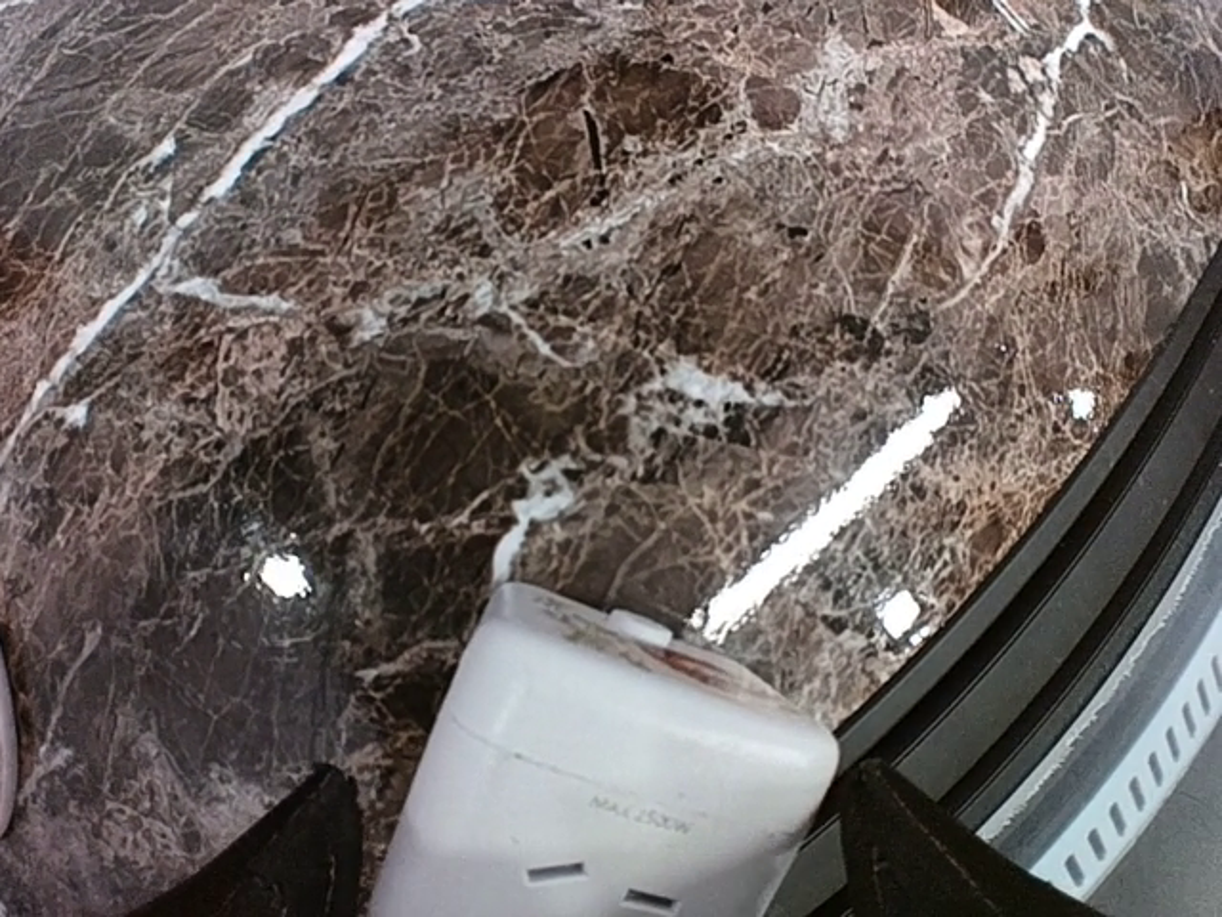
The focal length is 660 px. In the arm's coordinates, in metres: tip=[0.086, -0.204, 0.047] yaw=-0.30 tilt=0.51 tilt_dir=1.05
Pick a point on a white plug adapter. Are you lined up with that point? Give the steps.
White plug adapter: pixel (613, 772)
Going straight down, the gripper lands at: (610, 808)
Error right in the image: about -0.001 m
Error up in the image: about 0.013 m
Image right, in the arm's axes = (cos(yaw), sin(yaw)) = (cos(-0.30), sin(-0.30)) = (0.955, -0.296)
Image up, in the arm's axes = (-sin(yaw), cos(yaw)) = (0.296, 0.955)
Move = error right * image right + error up * image up = -0.001 * (0.955, -0.296) + 0.013 * (0.296, 0.955) = (0.003, 0.013) m
Target = tip + move = (0.086, -0.204) + (0.003, 0.013) = (0.089, -0.191) m
Length of the move = sqrt(0.003^2 + 0.013^2) = 0.013 m
Lined up (within 0.02 m)? 0.013 < 0.02, so yes
